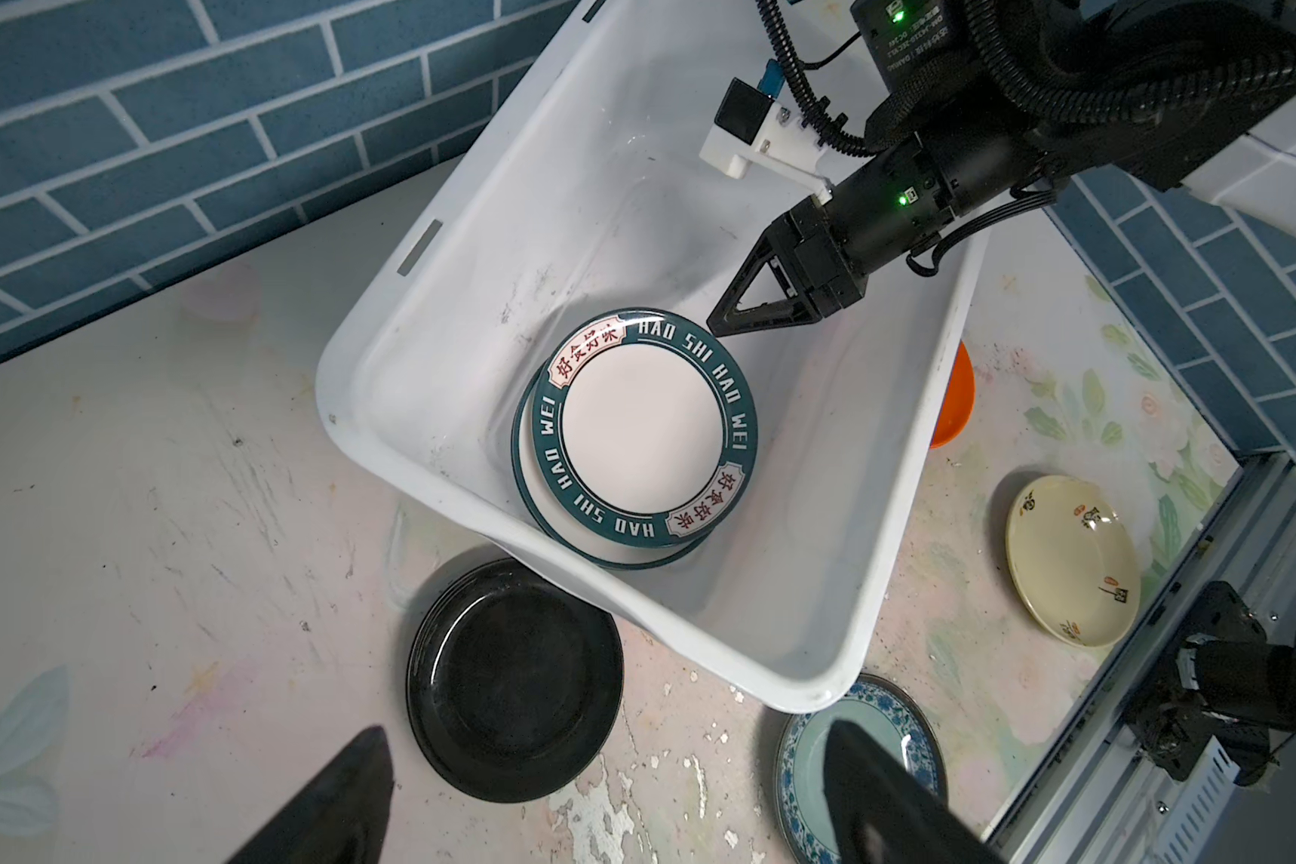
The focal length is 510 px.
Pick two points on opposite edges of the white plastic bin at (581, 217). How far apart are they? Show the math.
Real size ≈ 31.3 cm
Edge pixels: (462, 161), (927, 444)
Apparent size = √((927 − 462)² + (444 − 161)²) = 544 px
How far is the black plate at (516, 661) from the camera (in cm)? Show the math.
Real size ≈ 14.8 cm
Edge pixels: (417, 634), (603, 742)
Apparent size = √((603 − 417)² + (742 − 634)²) = 215 px
Depth = focal length × real size ÷ apparent size = 510 × 14.8 ÷ 215 = 35.1 cm
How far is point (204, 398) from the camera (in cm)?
36.8
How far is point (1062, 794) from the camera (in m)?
0.44
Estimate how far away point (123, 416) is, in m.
0.35
